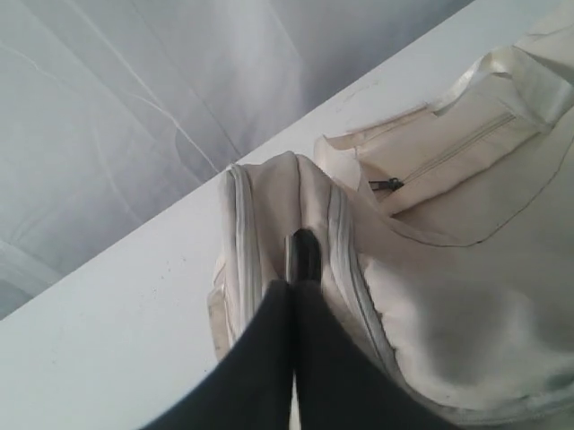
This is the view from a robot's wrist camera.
(1) From the camera, how far is the surface at x=212, y=18 (m)? Reply in plain English.
Solution: The depth is 0.628 m.
(2) Tell me the distance from the viewpoint to the surface at x=61, y=90. [m] Reply in plain English.
Solution: Estimated at 0.612 m.
(3) Find the distance between the surface at x=39, y=150 and the camera. [m] Reply in plain English.
Solution: 0.647 m, roughly.
(4) please estimate depth for the surface at x=293, y=271
[m] Reply in plain English.
Solution: Looks like 0.269 m.
(5) I'm trying to figure out if the surface at x=308, y=366 or the surface at x=186, y=119 is closer to the camera. Which? Reply in plain English.
Solution: The surface at x=308, y=366 is nearer.
